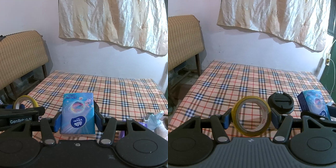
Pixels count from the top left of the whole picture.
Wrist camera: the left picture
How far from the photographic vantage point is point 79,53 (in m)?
1.083

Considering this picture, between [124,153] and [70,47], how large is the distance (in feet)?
3.759

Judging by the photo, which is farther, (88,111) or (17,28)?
(17,28)

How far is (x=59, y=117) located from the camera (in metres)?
0.115

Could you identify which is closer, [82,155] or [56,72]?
[82,155]

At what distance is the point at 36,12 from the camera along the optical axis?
897 millimetres

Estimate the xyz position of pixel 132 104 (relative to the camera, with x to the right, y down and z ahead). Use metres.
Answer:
(0.245, 0.098, 0.437)

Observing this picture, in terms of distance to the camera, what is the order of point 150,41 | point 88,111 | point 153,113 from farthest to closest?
point 150,41 → point 153,113 → point 88,111

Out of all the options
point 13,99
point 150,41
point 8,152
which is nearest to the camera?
point 8,152

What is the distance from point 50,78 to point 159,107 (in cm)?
74.0

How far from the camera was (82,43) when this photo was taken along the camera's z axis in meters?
1.014

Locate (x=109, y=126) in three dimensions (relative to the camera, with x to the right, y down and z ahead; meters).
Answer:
(0.023, 0.036, 0.077)

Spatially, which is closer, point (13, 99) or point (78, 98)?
point (78, 98)

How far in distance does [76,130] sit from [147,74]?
113.6cm

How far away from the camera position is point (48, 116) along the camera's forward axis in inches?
15.19

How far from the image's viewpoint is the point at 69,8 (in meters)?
0.778

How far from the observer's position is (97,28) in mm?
878

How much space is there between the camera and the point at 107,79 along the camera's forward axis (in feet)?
2.134

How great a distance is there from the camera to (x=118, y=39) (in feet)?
2.846

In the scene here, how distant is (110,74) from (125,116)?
77.6cm

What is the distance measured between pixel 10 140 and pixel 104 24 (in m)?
1.058

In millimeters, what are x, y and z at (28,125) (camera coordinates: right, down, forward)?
(-50, 37, 70)

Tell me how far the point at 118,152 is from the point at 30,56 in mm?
1021
